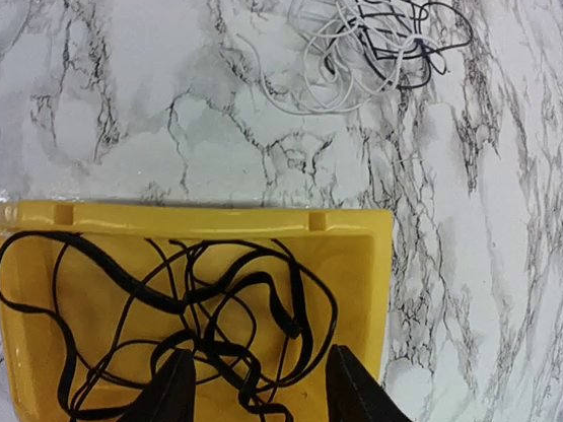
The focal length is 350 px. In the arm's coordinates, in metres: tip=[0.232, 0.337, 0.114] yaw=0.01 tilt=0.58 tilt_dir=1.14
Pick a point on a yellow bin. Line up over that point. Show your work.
Yellow bin: pixel (342, 245)
Spot straight below the gripper: (215, 294)
Gap right in the image ≈ 0.051 m
Gap up in the image ≈ 0.028 m
Image right, in the arm's axes = (cos(yaw), sin(yaw)) = (cos(0.01), sin(0.01)) = (1.000, 0.010)
Image up, in the arm's axes = (-sin(yaw), cos(yaw)) = (-0.010, 1.000)
Move = gap right · image right + gap up · image up = 0.051 · (1.000, 0.010) + 0.028 · (-0.010, 1.000) = (0.051, 0.029) m
New position = tip + move = (0.232, 0.337) + (0.051, 0.029) = (0.283, 0.366) m
Length of the move = √(0.051² + 0.029²) = 0.059 m
Lined up already (within 0.02 m)? 0.059 ≥ 0.02, so no
